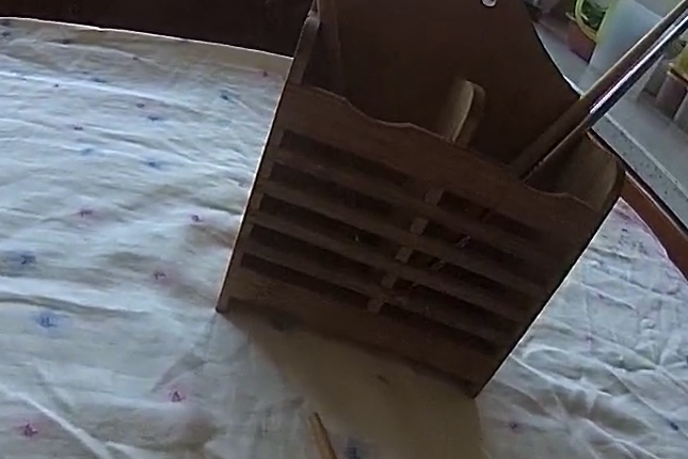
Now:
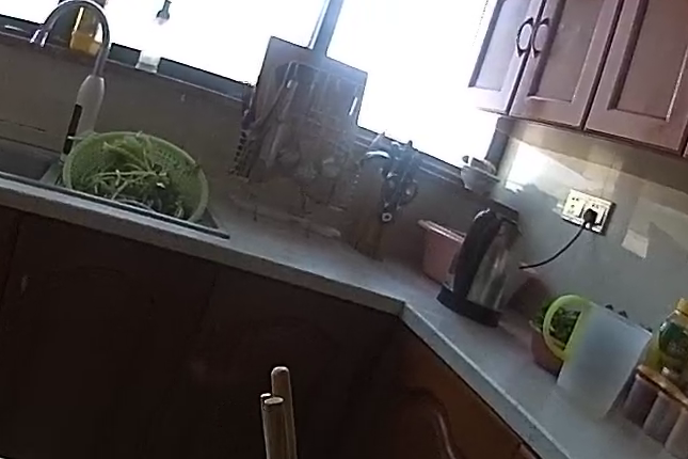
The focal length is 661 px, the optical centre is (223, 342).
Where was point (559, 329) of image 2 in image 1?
[591, 18]
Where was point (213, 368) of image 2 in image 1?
[265, 41]
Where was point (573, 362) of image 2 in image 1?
[603, 44]
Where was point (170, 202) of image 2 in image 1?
out of view
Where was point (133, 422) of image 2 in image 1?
hidden
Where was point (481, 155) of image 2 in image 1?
out of view
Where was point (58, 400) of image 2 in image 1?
hidden
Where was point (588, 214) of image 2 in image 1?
out of view
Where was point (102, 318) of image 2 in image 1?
out of view
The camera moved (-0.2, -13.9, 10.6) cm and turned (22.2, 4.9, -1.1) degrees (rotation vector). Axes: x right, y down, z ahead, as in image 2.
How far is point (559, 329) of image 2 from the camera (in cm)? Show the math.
Same point in image 1: (591, 18)
Lens distortion: too large to triangulate
Estimated depth ≈ 100.3 cm
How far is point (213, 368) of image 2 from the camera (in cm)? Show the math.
Same point in image 1: (265, 41)
Lens distortion: too large to triangulate
Estimated depth ≈ 122.5 cm
